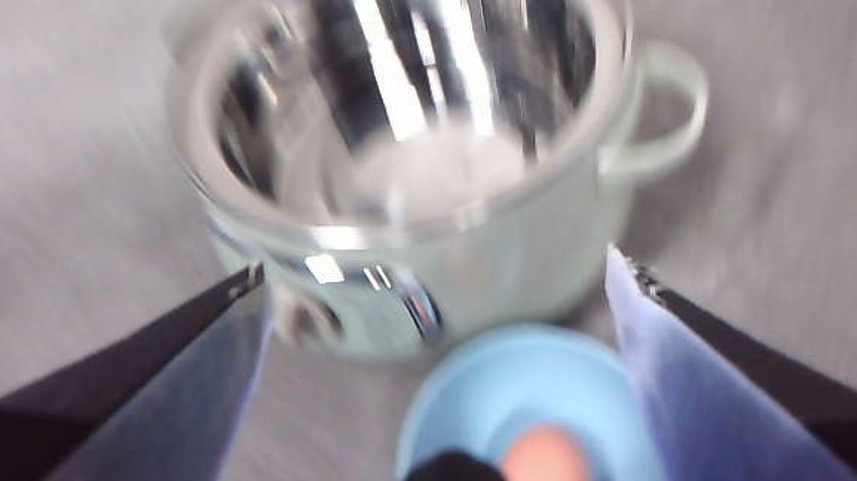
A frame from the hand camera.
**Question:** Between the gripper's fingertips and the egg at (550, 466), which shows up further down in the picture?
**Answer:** The egg at (550, 466)

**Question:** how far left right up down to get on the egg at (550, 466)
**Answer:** Right: 1.9 inches and down: 6.6 inches

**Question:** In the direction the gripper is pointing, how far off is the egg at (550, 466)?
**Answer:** 4.5 inches

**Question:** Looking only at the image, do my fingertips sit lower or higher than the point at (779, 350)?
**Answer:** Higher

